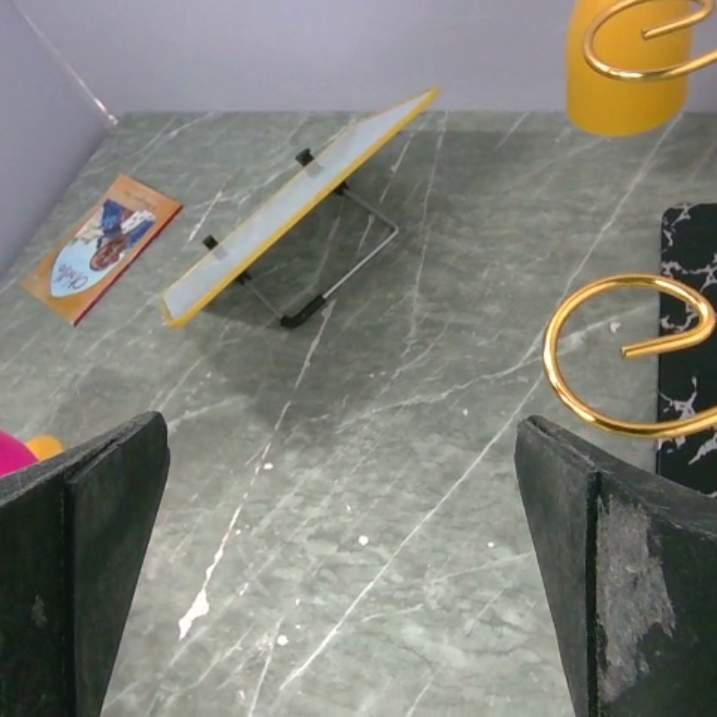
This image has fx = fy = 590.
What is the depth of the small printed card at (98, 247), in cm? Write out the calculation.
Actual size ≈ 19.7 cm
Opposite edges: (46, 305), (152, 189)
Size in the image = √((152 − 46)² + (305 − 189)²) = 157 px
Depth = focal length × actual size ÷ size in the image = 590 × 19.7 ÷ 157 = 74.0 cm
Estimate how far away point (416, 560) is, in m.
0.437
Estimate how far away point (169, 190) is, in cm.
76.5
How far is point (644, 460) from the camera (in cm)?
42.0
